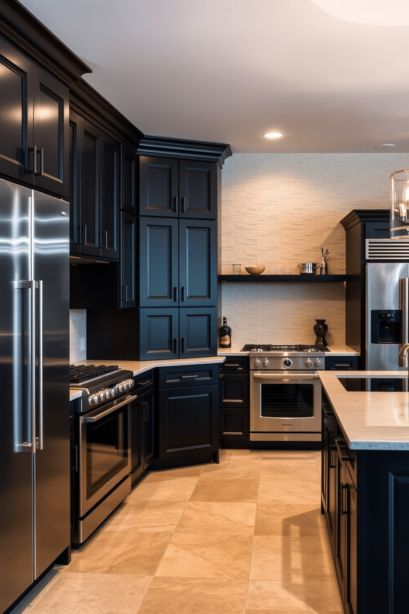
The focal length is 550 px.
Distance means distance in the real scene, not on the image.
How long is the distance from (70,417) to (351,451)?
61.3 inches

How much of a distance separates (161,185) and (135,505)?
2602 millimetres

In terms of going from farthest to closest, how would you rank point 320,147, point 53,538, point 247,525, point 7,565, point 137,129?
point 320,147 > point 137,129 > point 247,525 > point 53,538 > point 7,565

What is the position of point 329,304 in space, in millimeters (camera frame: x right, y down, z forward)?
(1276, -23, 5641)

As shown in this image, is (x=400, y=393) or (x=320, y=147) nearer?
(x=400, y=393)

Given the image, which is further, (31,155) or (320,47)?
(320,47)

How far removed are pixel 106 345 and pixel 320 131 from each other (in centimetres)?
257

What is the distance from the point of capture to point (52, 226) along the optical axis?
2.66 m

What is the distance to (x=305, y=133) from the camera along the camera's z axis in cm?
475

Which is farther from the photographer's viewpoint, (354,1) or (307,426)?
(307,426)

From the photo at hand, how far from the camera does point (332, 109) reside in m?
4.07

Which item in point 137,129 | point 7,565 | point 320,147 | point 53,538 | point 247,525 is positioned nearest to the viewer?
point 7,565

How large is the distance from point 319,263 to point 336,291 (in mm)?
335

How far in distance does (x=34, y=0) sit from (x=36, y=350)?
1586 millimetres

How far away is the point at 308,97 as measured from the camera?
3805 millimetres

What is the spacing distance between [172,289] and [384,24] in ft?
8.78

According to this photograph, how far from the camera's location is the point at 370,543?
1966 mm

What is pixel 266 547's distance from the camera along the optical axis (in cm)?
317

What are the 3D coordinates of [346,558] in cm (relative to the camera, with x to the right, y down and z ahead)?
(58, 103, 226)

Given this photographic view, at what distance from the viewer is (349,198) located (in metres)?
5.62

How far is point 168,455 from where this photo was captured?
455 cm

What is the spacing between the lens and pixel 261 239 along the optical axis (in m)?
5.68

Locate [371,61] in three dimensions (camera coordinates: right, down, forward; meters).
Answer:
(0.97, -1.42, 3.21)
